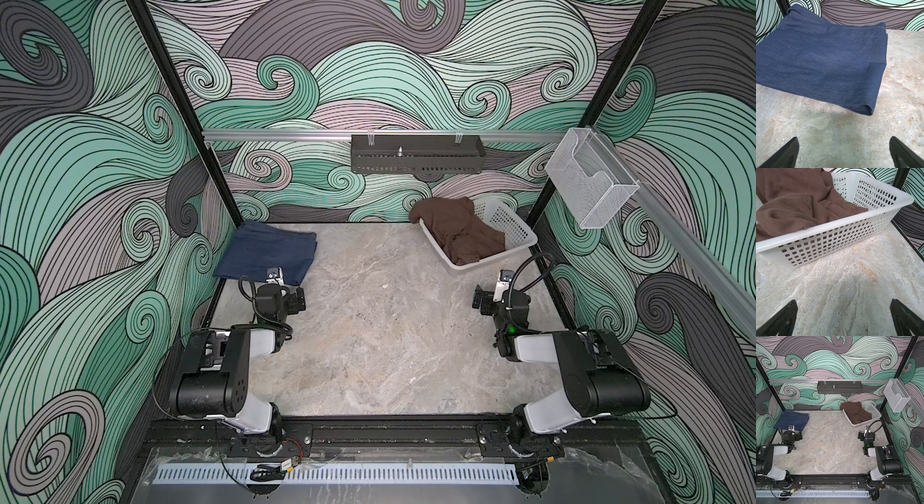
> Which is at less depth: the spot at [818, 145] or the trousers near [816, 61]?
the spot at [818, 145]
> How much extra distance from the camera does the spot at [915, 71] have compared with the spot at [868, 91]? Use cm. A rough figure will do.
~7 cm
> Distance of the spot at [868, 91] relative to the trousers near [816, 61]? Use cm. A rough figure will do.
~14 cm
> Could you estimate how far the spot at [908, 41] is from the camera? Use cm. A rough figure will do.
~28 cm
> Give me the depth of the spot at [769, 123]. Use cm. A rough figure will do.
~17 cm
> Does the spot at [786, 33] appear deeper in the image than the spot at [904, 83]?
yes
